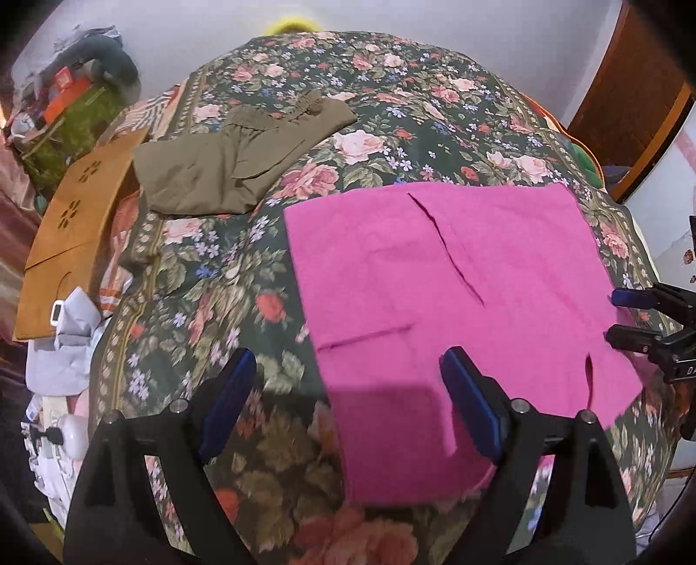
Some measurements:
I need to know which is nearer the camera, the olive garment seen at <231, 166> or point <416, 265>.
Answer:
Closer: point <416, 265>
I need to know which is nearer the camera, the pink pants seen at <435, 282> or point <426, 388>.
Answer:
Closer: point <426, 388>
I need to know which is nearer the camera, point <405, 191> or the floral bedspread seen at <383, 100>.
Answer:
Closer: point <405, 191>
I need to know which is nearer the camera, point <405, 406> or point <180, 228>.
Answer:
Closer: point <405, 406>
